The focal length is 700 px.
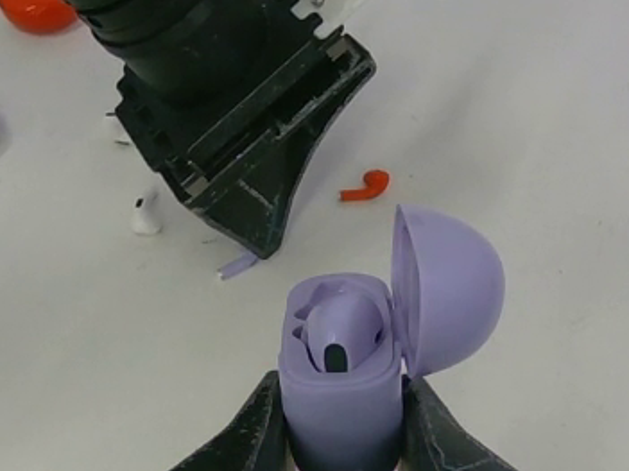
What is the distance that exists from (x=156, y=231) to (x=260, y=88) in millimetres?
133

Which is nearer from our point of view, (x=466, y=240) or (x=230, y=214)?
(x=466, y=240)

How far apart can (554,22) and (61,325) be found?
1.312ft

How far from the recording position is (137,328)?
0.354 m

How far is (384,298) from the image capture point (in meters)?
0.123

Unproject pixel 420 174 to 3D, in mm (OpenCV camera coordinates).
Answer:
(64, -36, 425)

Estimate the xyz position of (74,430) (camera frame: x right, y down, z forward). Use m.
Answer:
(-0.110, 0.090, 0.321)

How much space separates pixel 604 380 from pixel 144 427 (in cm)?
23.3

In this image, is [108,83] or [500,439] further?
[108,83]

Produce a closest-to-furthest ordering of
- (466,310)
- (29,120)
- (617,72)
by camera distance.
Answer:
1. (466,310)
2. (29,120)
3. (617,72)

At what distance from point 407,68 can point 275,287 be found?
0.637ft

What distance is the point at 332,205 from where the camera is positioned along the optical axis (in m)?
0.408

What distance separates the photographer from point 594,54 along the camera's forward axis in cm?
50.2

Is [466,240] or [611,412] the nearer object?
[466,240]

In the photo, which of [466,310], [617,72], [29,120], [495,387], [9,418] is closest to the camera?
[466,310]

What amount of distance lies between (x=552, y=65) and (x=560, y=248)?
15.8 centimetres

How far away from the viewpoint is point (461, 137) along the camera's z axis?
44.7 cm

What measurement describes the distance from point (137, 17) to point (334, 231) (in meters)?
0.178

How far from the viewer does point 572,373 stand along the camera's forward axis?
0.352m

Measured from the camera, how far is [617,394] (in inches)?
13.65

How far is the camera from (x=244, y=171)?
301 millimetres

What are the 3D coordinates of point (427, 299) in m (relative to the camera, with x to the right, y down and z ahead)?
(0.018, 0.010, 0.109)

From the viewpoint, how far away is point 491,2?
0.527m
